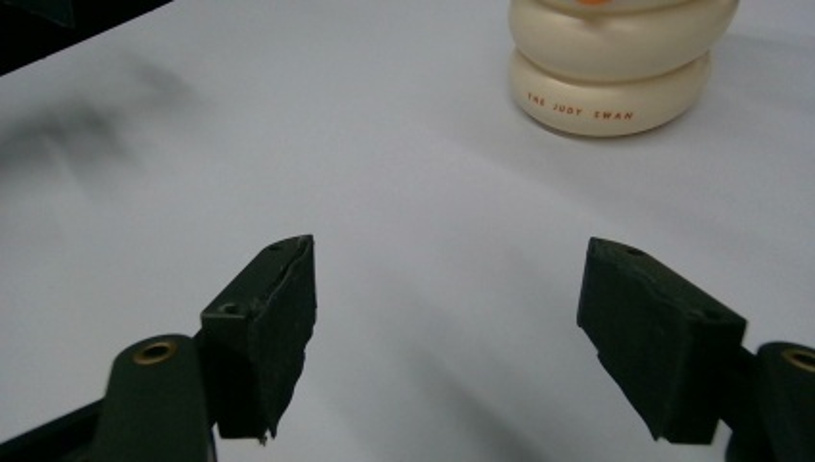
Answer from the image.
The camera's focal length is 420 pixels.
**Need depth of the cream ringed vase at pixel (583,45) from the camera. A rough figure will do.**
18 cm

